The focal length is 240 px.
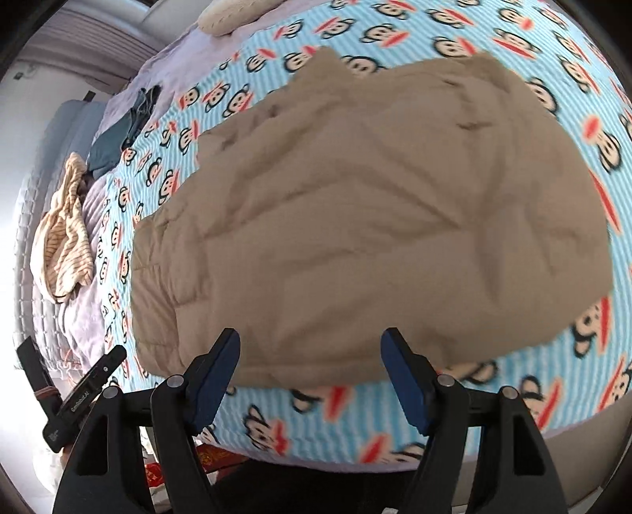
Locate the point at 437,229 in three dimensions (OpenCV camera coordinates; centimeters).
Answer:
(9.4, -2.9, 15.9)

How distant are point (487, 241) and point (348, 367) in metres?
0.142

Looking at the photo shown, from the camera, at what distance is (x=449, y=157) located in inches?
6.10

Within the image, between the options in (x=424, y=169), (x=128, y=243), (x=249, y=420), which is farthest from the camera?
(x=128, y=243)

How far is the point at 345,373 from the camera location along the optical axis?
0.177 metres

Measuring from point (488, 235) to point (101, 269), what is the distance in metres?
0.839

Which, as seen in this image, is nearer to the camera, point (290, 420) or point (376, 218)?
point (376, 218)

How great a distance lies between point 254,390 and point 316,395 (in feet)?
0.270

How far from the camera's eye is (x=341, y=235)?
0.187 meters

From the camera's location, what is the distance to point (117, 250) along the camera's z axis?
1.619 feet

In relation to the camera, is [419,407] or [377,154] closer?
[419,407]

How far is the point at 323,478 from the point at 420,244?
252 mm

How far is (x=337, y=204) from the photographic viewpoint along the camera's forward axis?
0.623 ft

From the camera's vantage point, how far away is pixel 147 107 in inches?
22.29

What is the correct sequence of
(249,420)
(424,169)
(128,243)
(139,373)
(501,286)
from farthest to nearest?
(128,243) > (139,373) > (249,420) > (424,169) > (501,286)

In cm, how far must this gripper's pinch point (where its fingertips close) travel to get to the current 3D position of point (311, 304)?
6.2

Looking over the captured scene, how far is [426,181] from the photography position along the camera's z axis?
16.1cm

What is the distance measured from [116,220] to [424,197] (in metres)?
0.715

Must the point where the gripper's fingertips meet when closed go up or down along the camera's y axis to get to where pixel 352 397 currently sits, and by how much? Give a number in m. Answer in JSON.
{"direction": "down", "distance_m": 0.073}

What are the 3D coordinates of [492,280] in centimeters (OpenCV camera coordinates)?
(13.0, 0.8, 13.7)

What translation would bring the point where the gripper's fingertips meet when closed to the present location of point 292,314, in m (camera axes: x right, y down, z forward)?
(-0.014, 0.000, 0.067)

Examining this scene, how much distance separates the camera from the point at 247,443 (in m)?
0.238

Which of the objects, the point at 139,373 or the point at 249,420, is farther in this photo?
the point at 139,373

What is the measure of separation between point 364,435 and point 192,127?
0.585 m

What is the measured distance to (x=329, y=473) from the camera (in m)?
0.188

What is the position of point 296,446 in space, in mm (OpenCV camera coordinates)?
(-13, 187, 207)

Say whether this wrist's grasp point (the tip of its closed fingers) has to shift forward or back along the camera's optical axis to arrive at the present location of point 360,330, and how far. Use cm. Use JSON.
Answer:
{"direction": "forward", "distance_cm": 4.2}
